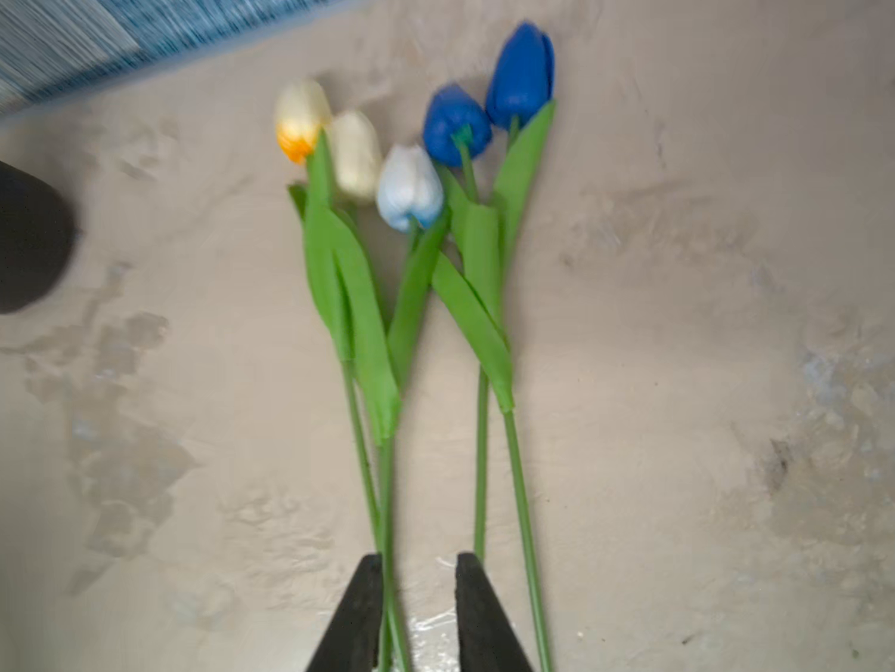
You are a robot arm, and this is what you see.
- Suppose wrapping paper unrolled sideways across the frame reached the tulip stem seen at (510, 421) first and the yellow tulip seen at (303, 115) second. Which edge, right or left, did it start at?
- right
- Suppose a straight sweep across the picture passes the tulip stem seen at (510, 421) and then the yellow tulip seen at (303, 115). Does it end on the left or right side?
- left
- Picture a shutter sliding down over the image from the top. Which gets covered first: the blue tulip seen at (526, 63) or the white tulip seen at (411, 195)?
- the blue tulip
